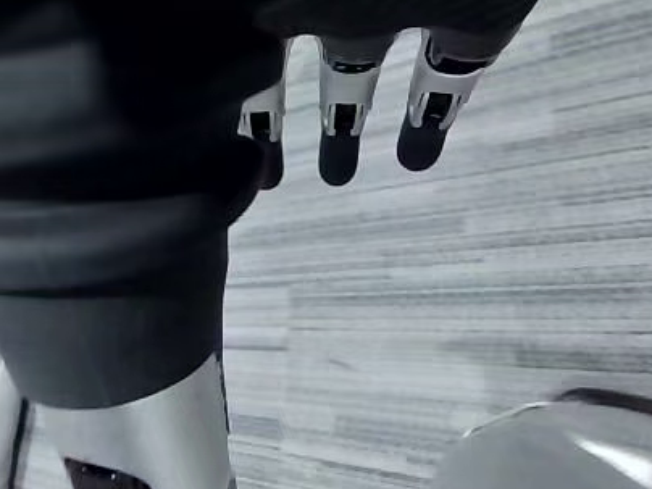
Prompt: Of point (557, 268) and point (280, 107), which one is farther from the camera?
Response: Point (557, 268)

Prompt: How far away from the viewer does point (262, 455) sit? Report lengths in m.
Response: 0.679m

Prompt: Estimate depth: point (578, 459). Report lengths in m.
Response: 0.252m

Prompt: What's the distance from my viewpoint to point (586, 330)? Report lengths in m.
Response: 0.554m

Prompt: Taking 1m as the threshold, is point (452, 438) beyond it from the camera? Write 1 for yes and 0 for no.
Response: 0

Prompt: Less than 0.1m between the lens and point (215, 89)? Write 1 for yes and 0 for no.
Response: 1

